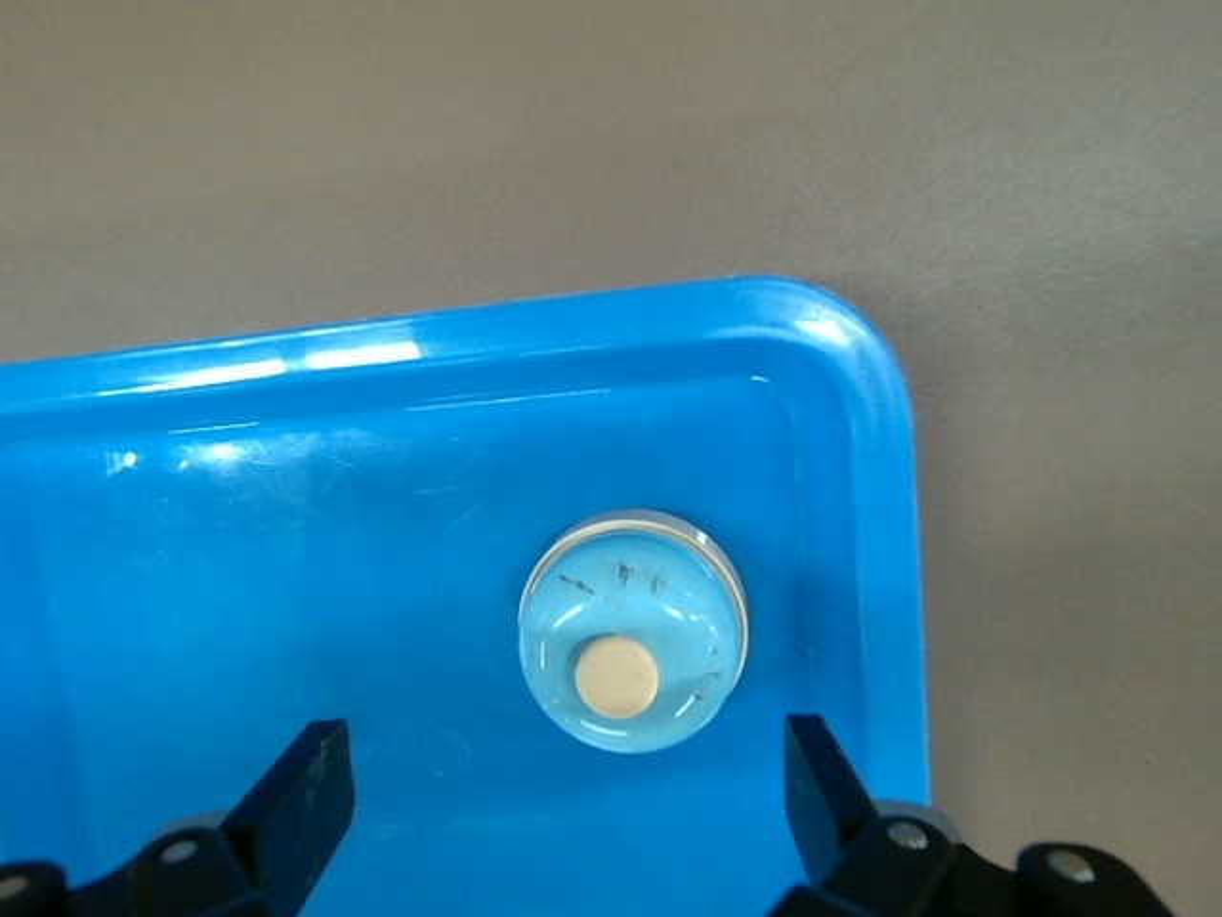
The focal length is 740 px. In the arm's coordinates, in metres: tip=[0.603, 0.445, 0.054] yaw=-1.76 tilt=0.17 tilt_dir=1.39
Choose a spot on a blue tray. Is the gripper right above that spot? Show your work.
Blue tray: at (273, 533)
Spot straight below the gripper: (579, 704)
Error right in the image ≈ -0.105 m
Error up in the image ≈ 0.031 m
Image right, in the arm's axes = (cos(yaw), sin(yaw)) = (cos(-1.76), sin(-1.76)) = (-0.188, -0.982)
Image up, in the arm's axes = (-sin(yaw), cos(yaw)) = (0.982, -0.188)
Move = error right × image right + error up × image up = -0.105 × (-0.188, -0.982) + 0.031 × (0.982, -0.188) = (0.050, 0.097) m
New position = tip + move = (0.603, 0.445) + (0.050, 0.097) = (0.653, 0.542) m
Length of the move = √(0.050² + 0.097²) = 0.109 m
Lined up (within 0.02 m)? 0.109 ≥ 0.02, so no
